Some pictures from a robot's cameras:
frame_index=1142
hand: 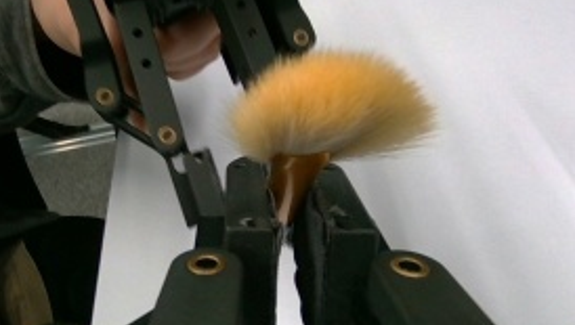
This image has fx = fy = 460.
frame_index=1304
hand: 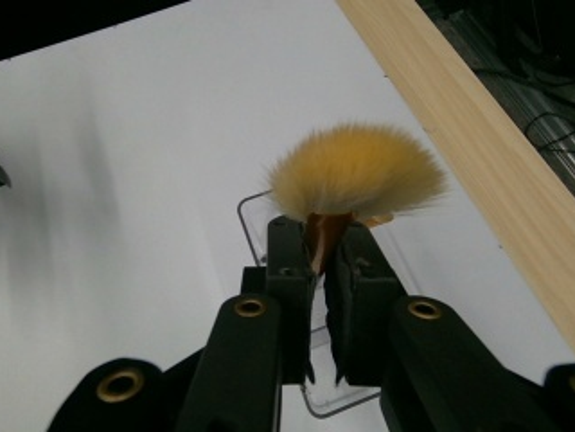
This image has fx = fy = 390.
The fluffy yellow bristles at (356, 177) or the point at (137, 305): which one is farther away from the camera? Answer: The point at (137, 305).
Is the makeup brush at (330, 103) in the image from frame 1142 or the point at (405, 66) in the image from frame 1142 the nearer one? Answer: The makeup brush at (330, 103) in the image from frame 1142.
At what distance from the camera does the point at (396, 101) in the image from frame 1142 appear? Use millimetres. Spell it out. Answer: Eighty-nine millimetres.
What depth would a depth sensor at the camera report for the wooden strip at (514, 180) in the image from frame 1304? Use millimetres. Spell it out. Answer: Three hundred eighty-one millimetres.
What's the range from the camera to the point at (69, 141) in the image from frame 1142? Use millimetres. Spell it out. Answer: One thousand three hundred twenty-four millimetres.
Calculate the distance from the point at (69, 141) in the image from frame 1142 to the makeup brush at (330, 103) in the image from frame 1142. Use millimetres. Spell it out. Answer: One thousand four hundred nine millimetres.
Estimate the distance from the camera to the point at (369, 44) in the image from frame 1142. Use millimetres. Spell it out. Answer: Three hundred seventy-two millimetres.
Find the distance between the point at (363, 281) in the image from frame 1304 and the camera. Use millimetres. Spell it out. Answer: Seventy-six millimetres.
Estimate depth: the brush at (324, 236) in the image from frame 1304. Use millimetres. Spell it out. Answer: Ninety-three millimetres.
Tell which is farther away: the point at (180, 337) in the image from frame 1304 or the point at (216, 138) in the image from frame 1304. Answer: The point at (216, 138) in the image from frame 1304.
